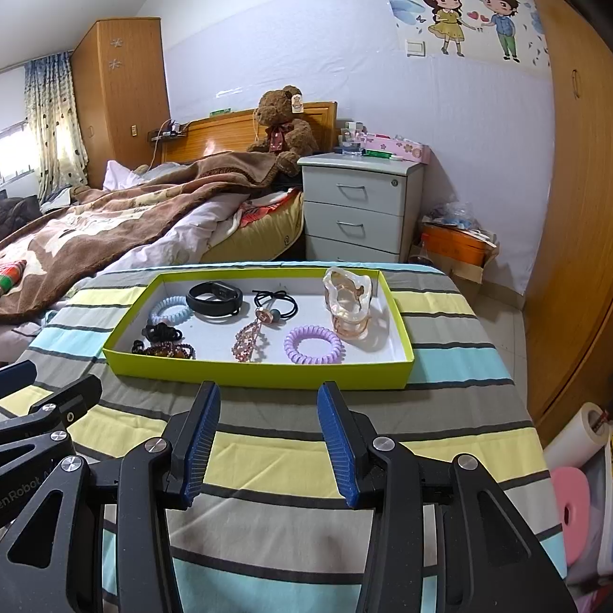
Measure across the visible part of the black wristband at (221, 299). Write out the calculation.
Physical span ≈ 6.2 cm
Endpoints: (186, 299), (242, 299)
Span in the image = 242 - 186 = 56 px
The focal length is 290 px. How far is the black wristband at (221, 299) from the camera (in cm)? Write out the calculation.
Depth = focal length * physical span / span in the image = 290 * 6.2 / 56 = 32.1 cm
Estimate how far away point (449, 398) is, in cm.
20.4
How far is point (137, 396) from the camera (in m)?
0.239
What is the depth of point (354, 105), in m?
1.082
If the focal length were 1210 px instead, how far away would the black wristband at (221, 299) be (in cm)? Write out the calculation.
Depth = focal length * physical span / span in the image = 1210 * 6.2 / 56 = 134.0 cm
